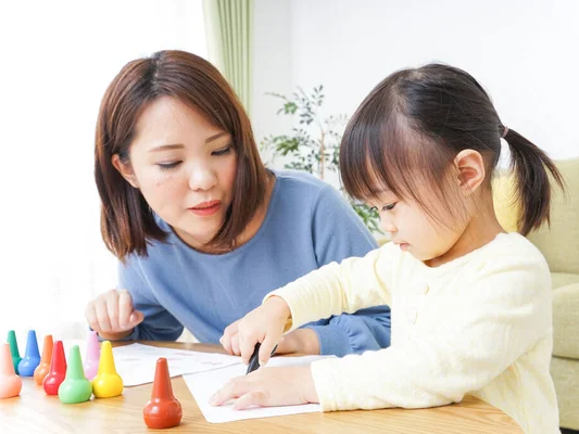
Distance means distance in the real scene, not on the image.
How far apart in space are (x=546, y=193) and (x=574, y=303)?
1.64 metres

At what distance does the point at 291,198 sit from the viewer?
5.07 ft

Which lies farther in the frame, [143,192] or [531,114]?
[531,114]

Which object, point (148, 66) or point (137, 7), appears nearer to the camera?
point (148, 66)

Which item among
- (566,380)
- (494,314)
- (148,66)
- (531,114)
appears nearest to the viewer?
(494,314)

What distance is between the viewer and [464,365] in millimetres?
837

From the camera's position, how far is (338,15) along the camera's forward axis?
501 centimetres

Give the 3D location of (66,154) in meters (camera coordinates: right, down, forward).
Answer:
(-1.11, -0.31, 3.79)

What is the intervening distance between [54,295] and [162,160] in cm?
264

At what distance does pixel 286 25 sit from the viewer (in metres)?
5.32

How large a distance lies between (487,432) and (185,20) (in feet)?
13.4

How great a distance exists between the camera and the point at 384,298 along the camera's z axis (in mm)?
1150

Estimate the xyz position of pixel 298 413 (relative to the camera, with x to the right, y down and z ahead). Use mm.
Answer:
(10, 224, 858)

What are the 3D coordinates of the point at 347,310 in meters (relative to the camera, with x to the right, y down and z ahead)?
(0.09, 0.15, 1.18)

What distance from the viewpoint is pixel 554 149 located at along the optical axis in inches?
152

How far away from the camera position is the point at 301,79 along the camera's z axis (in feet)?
17.4

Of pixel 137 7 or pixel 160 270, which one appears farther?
pixel 137 7

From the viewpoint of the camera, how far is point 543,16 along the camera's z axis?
386 cm

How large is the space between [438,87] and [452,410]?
0.41 metres

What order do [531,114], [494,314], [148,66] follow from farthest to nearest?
[531,114] > [148,66] > [494,314]

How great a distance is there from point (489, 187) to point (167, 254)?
771mm

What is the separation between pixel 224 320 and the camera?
61.8 inches

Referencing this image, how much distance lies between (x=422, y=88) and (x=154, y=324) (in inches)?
35.7
